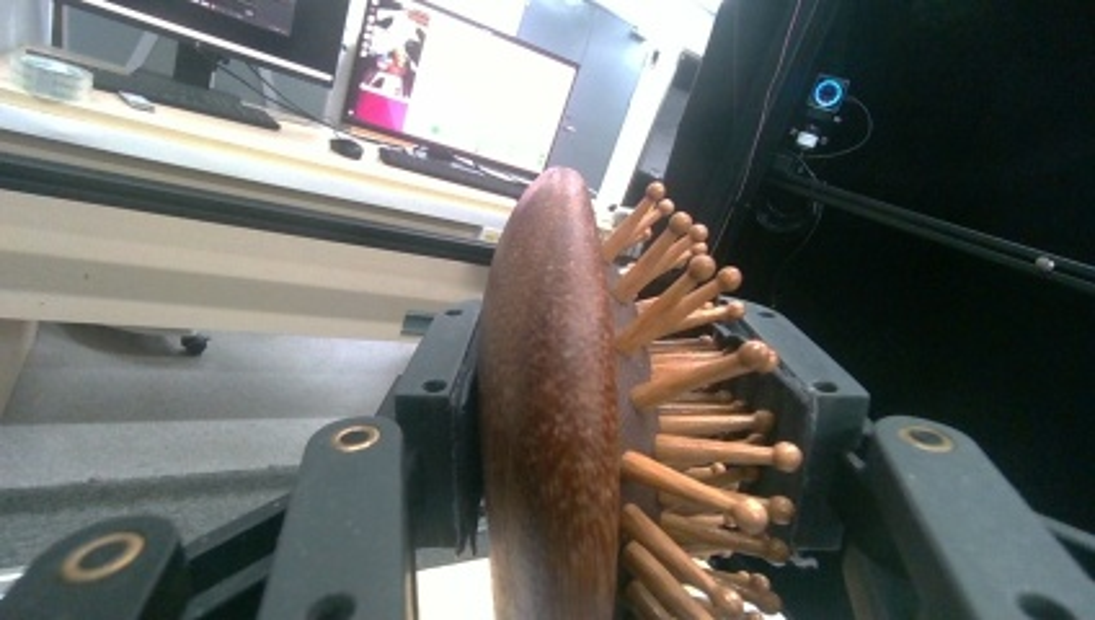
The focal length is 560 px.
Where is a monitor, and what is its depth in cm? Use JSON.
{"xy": [458, 89], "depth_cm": 155.9}
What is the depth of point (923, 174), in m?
1.130
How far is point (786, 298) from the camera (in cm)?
139.8
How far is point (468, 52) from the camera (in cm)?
152.6
